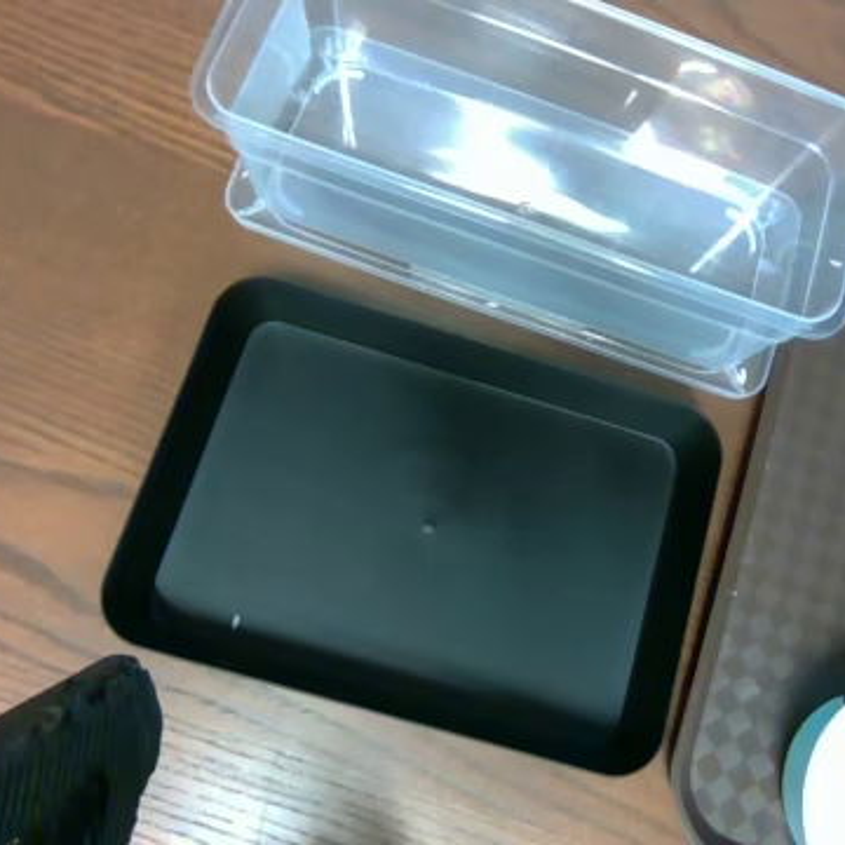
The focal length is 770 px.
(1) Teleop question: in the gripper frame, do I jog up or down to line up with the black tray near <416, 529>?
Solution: It's down in the gripper's frame.
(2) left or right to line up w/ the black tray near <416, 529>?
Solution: Easy: left.
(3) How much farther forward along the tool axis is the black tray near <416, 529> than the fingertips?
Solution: 10.4 inches.
